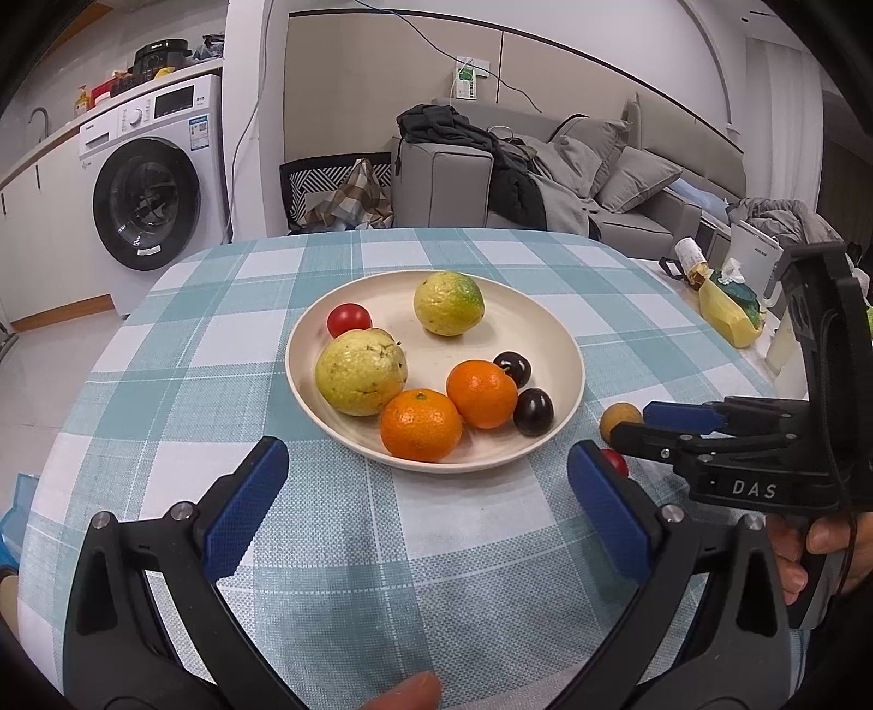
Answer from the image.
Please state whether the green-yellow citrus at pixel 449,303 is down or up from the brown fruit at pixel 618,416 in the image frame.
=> up
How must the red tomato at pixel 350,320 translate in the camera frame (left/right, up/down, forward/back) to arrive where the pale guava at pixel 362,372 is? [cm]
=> 2.1 to the right, then 3.0 down, then 6.3 back
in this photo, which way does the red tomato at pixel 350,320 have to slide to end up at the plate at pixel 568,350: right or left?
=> right
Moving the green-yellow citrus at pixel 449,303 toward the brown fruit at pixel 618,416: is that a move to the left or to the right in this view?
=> right
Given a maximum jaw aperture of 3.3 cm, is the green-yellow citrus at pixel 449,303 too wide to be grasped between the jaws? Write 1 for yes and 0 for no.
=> 1
